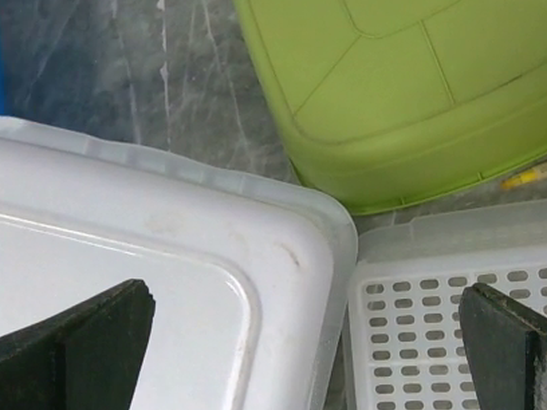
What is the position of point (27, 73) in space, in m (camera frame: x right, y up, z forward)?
(-0.267, 0.143, 0.606)

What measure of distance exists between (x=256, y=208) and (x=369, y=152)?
0.104 meters

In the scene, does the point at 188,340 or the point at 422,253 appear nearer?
the point at 188,340

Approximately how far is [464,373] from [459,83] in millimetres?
174

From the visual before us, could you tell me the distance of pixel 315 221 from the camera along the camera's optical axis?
28.2cm

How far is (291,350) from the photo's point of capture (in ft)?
0.859

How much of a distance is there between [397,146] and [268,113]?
163 mm

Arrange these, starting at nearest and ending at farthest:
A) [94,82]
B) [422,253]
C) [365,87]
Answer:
[422,253] < [365,87] < [94,82]

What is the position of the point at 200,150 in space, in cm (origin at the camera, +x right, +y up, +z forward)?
(-6.6, 4.9, 49.3)

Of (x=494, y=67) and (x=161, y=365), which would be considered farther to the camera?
(x=494, y=67)

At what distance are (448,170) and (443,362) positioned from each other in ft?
0.444

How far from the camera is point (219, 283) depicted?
0.868ft

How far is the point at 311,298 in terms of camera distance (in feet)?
0.874

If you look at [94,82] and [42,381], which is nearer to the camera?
[42,381]

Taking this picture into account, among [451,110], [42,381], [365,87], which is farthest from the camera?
[365,87]

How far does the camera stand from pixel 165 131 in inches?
20.20

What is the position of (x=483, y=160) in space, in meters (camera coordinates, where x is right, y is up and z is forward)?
(0.143, 0.031, 0.349)

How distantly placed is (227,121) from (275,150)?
0.190ft

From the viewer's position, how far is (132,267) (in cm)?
26.8

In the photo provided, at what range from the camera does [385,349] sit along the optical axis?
0.294m

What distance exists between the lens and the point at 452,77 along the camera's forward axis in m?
0.324

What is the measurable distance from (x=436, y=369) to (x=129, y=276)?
171 mm

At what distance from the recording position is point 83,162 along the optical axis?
0.282 m
